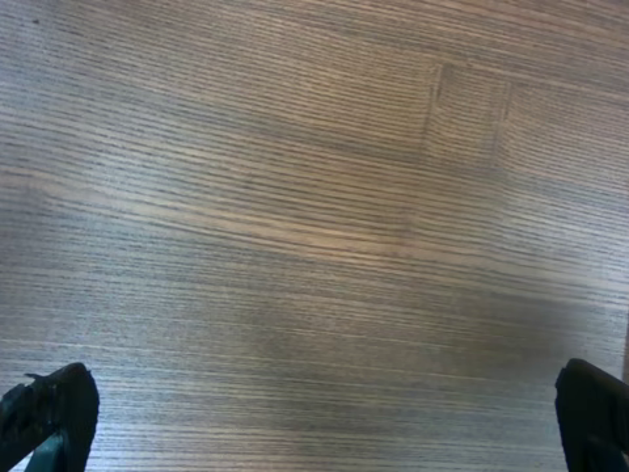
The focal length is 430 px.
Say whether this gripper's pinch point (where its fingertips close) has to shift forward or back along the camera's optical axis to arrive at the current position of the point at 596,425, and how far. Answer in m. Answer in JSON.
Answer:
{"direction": "back", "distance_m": 0.021}

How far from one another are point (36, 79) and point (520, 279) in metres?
0.24

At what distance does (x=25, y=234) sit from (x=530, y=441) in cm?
26.2

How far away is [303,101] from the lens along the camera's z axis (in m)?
0.19

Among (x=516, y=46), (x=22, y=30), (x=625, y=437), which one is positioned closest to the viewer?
(x=625, y=437)

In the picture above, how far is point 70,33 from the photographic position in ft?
0.59

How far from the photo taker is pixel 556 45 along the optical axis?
0.20 metres

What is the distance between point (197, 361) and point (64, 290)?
0.209ft

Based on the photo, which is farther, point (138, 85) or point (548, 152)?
point (548, 152)

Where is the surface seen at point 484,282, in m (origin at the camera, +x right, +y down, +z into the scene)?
(0.085, 0.023, 0.208)

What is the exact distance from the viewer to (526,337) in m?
0.21

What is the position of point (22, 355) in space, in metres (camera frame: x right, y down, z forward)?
(-0.124, 0.051, 0.187)

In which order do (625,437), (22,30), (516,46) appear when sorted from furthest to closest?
(516,46) → (22,30) → (625,437)

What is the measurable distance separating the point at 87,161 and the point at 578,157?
0.23 metres

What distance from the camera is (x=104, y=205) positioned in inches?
7.30

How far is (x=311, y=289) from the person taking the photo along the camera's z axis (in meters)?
0.20

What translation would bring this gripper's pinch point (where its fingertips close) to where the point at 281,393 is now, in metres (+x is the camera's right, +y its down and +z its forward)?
(-0.020, 0.040, 0.106)

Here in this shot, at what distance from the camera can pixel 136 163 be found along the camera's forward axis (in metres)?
0.19

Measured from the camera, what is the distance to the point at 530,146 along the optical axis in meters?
0.21

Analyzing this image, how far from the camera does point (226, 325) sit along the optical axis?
0.20 metres

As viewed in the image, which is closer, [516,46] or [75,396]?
[75,396]

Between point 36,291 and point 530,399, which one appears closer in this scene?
point 36,291

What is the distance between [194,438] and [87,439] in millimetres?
122

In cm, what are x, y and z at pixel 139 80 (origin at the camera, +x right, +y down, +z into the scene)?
(-7.4, -6.6, 18.3)

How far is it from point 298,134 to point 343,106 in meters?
0.03

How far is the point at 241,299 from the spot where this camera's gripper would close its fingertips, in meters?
0.11

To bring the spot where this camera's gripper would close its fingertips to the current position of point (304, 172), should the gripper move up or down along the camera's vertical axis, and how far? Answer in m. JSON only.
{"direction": "up", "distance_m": 0.063}
